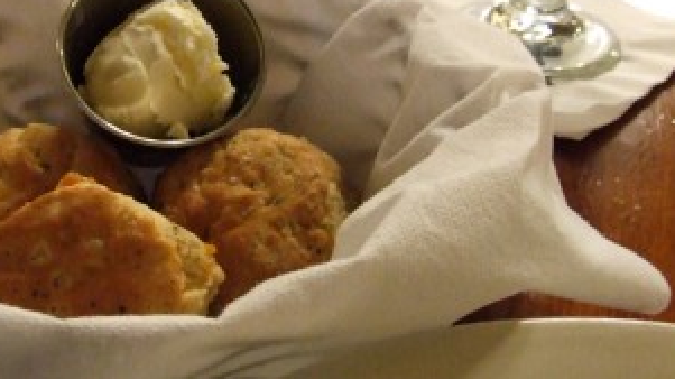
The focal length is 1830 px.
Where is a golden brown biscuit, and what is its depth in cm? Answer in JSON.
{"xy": [95, 256], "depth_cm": 52.9}
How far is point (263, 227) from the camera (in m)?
0.567
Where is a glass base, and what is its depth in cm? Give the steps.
Pixel: (559, 41)
Edge pixels: (474, 10), (617, 63)
Apparent span = √((617 - 474)² + (63 - 10)²) = 153 px
True span ≈ 6.0 cm
Depth = focal length × true span / apparent span = 1830 × 6.0 / 153 = 71.8 cm
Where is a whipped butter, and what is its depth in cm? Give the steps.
Pixel: (160, 72)
Edge pixels: (84, 72), (225, 72)
Apparent span = 225 - 84 = 141 px
True span ≈ 4.6 cm
Depth = focal length × true span / apparent span = 1830 × 4.6 / 141 = 59.7 cm
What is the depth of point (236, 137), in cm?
59.2
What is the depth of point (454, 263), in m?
0.526
